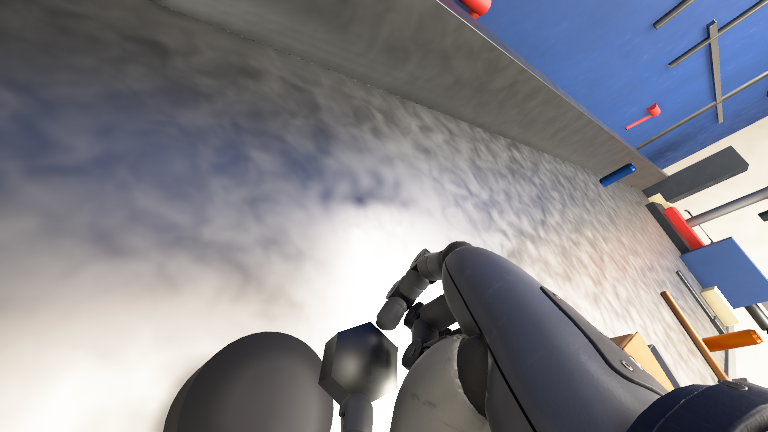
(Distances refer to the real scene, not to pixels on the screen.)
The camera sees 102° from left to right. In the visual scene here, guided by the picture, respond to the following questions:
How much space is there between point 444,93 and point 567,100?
1.763 ft

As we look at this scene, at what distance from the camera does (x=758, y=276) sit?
201.0cm

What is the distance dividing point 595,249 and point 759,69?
7.682 ft

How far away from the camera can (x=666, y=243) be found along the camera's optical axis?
2.246 meters

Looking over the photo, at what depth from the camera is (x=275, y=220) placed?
0.393m

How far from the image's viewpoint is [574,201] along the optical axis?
1.309 meters

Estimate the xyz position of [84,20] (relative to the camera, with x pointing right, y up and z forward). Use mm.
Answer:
(-362, 236, 375)

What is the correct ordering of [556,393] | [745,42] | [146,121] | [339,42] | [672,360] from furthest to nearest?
[745,42]
[672,360]
[339,42]
[146,121]
[556,393]

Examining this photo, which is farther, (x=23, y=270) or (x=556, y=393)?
(x=23, y=270)

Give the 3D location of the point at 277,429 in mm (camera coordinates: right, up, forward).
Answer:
(-73, -145, 211)

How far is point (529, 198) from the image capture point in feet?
3.269

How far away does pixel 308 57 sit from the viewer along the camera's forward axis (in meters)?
0.615

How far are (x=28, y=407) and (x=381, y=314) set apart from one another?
0.247 metres

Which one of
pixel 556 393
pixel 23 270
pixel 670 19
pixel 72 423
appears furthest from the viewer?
pixel 670 19

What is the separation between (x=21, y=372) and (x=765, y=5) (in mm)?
2682

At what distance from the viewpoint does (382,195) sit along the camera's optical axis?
0.550 m

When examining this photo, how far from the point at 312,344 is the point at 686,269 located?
289.3cm

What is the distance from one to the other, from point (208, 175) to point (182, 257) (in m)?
0.109

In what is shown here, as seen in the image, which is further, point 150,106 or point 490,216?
point 490,216

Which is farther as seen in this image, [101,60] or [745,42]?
[745,42]

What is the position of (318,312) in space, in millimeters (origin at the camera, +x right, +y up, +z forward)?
(-77, -113, 365)

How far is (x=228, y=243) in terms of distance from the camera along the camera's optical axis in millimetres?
343

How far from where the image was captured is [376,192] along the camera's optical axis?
0.544 metres
